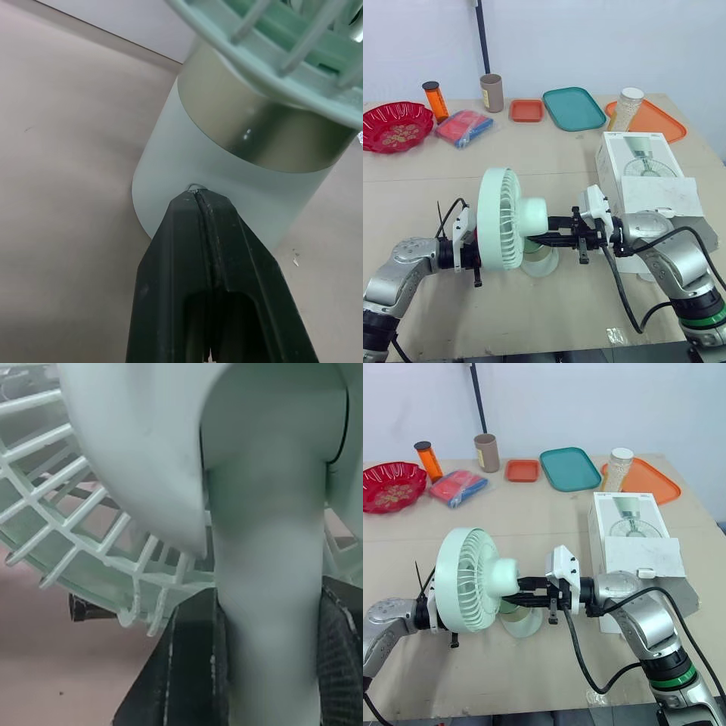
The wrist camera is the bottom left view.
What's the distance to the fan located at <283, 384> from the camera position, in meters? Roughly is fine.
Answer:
0.06 m
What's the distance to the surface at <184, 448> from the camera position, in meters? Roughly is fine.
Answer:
0.06 m
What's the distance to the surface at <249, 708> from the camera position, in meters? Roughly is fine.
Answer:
0.09 m
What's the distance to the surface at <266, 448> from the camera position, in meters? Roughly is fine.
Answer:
0.07 m
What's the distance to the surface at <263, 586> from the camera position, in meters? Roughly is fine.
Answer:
0.08 m
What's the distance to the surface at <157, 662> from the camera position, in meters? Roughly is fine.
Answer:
0.07 m
